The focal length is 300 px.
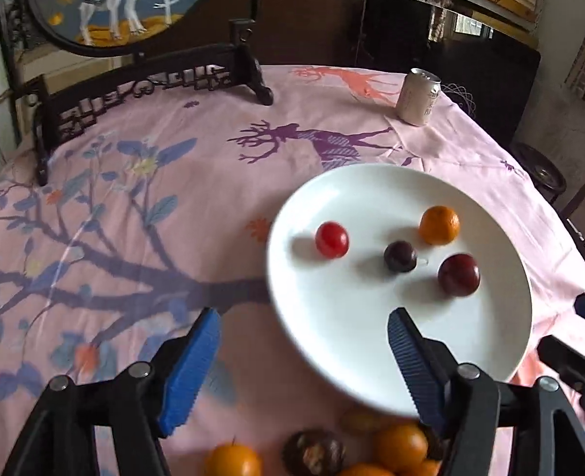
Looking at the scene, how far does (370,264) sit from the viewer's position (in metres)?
0.259

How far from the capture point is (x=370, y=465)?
144 millimetres

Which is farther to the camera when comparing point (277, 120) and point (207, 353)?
point (277, 120)

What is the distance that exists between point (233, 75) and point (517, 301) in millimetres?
518

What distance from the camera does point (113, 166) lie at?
32.2 centimetres

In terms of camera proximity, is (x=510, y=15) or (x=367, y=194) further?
(x=510, y=15)

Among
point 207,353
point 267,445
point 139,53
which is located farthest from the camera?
point 139,53

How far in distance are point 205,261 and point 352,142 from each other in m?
0.251

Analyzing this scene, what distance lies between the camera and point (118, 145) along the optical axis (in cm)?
34.6

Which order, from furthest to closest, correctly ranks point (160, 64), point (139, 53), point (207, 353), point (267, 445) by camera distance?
point (160, 64), point (139, 53), point (267, 445), point (207, 353)

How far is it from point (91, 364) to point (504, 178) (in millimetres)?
556

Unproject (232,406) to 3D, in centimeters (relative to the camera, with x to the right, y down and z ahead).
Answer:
(-4.3, 11.7, 18.2)

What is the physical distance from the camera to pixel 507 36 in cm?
83.7

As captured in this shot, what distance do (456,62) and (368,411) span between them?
132.3 centimetres

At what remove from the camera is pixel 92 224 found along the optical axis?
268mm

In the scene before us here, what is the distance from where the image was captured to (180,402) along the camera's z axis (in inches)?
2.85

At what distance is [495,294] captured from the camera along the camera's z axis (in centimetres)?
24.1

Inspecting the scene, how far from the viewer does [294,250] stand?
0.249 m

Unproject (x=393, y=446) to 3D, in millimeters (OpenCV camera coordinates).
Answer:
(61, 130, 145)

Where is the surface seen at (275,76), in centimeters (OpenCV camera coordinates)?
(-3.5, -31.3, 52.2)

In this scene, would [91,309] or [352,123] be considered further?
[352,123]

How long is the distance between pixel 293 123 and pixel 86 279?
331 millimetres

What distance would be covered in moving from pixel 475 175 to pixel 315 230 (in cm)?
27.9
